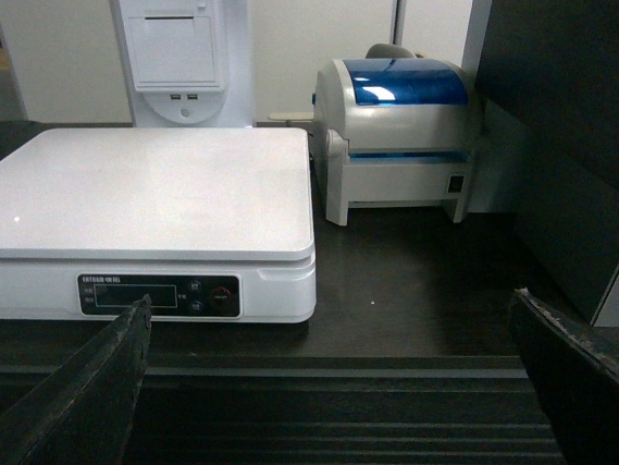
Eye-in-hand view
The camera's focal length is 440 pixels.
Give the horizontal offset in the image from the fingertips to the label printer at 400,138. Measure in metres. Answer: right: 0.115
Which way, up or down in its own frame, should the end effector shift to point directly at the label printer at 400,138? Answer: down
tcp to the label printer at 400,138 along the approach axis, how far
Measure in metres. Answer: 0.392
